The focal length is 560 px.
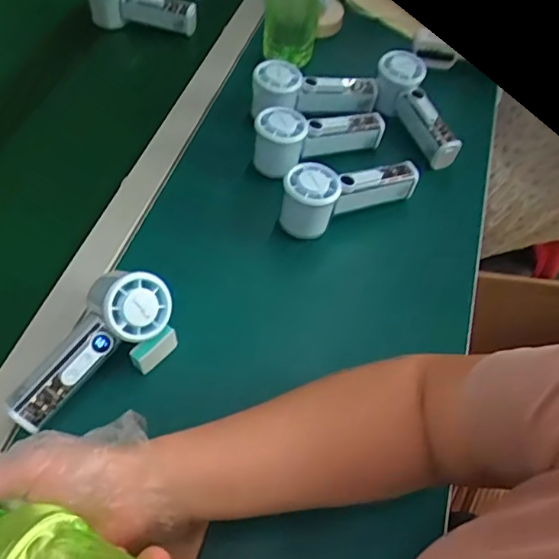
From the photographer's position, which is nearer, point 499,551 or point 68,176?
point 499,551

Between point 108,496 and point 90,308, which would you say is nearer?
point 108,496

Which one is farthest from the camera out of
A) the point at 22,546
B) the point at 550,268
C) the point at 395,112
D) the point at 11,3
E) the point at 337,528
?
the point at 550,268

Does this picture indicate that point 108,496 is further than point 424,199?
No

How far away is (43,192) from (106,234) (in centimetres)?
25.7

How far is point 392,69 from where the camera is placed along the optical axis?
26.50 inches

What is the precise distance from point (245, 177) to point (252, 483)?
0.364 metres

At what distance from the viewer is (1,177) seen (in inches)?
46.16

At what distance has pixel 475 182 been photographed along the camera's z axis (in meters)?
0.659

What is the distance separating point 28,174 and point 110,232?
266mm

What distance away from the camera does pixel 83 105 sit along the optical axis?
102.4 cm

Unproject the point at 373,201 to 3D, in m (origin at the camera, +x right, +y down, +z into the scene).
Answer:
(0.101, -0.083, 0.598)

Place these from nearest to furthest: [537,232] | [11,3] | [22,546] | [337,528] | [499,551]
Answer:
[499,551] < [22,546] < [337,528] < [11,3] < [537,232]

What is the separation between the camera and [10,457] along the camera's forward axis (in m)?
0.342

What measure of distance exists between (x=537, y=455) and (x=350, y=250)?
0.327 meters

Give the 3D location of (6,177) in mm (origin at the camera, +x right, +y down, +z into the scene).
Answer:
(-571, -213, 1173)

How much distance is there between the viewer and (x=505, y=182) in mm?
910

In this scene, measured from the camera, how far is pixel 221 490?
36.9 centimetres

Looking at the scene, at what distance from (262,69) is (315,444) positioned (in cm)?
42.7

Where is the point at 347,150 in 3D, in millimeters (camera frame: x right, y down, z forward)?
(79, -150, 649)

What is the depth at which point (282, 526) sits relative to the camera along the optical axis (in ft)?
1.436

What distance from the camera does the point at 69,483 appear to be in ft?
1.075

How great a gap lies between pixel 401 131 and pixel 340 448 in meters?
0.402
